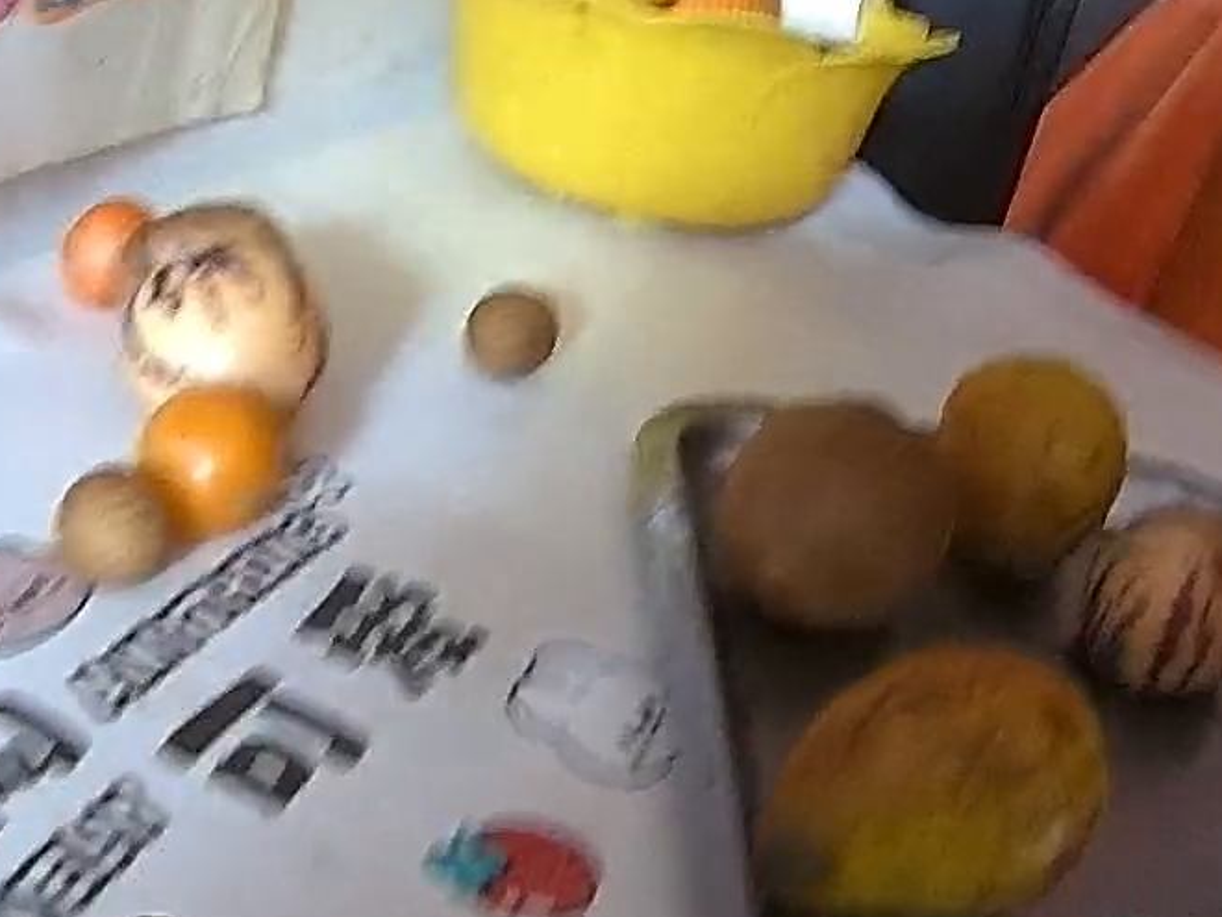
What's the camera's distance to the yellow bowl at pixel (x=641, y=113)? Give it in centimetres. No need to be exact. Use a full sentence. The estimated depth of the yellow bowl at pixel (x=641, y=113) from the camera is 48cm.
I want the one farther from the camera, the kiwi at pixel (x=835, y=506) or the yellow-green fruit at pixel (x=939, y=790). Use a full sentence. Of the kiwi at pixel (x=835, y=506) and the yellow-green fruit at pixel (x=939, y=790), the more remote from the camera is the kiwi.
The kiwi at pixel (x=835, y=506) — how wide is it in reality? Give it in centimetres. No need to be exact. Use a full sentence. The physical width of the kiwi at pixel (x=835, y=506) comes out to 6cm.
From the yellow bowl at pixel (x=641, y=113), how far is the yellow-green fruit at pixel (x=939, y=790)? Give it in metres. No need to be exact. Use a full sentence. The Euclidean distance from the yellow bowl at pixel (x=641, y=113) to the yellow-green fruit at pixel (x=939, y=790) measures 0.33m.
